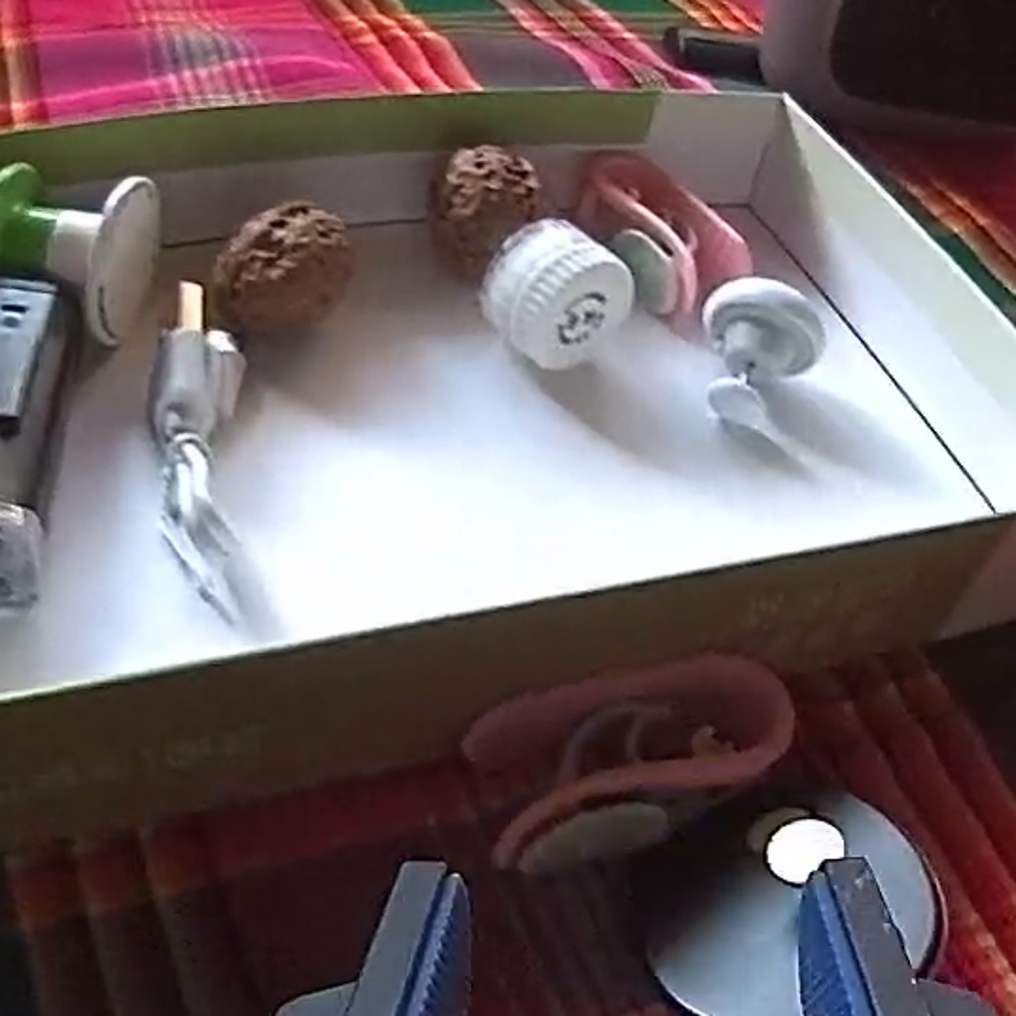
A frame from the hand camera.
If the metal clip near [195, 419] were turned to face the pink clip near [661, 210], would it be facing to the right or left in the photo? right
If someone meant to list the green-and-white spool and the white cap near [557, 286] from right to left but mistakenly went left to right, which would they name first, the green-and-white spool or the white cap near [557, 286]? the green-and-white spool
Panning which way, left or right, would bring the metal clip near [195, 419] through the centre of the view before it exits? left
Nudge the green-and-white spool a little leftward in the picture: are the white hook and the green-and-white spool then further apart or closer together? further apart
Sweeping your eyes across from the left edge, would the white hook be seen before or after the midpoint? after
